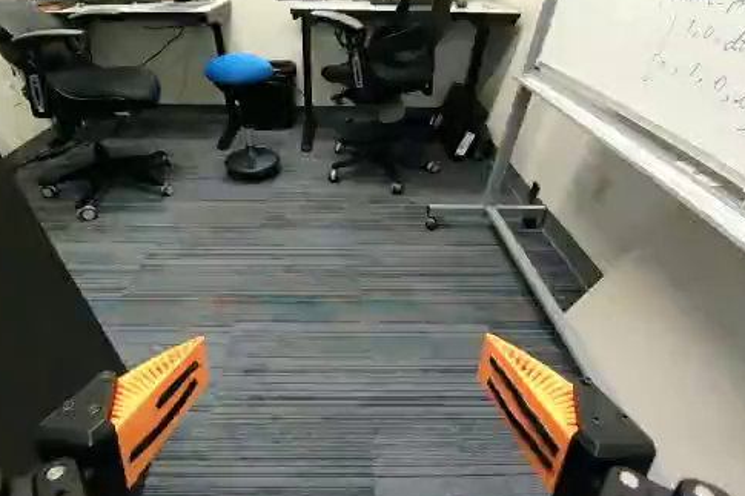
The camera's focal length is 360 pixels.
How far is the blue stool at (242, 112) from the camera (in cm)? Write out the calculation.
True size: about 61.5 cm
Edges: (238, 52), (247, 179)
Apparent size = sqrt((247 - 238)^2 + (179 - 52)^2) = 127 px
Depth = focal length * true size / apparent size = 360 * 61.5 / 127 = 174.3 cm
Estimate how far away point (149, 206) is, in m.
1.847
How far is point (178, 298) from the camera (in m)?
1.369
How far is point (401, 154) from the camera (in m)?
2.373
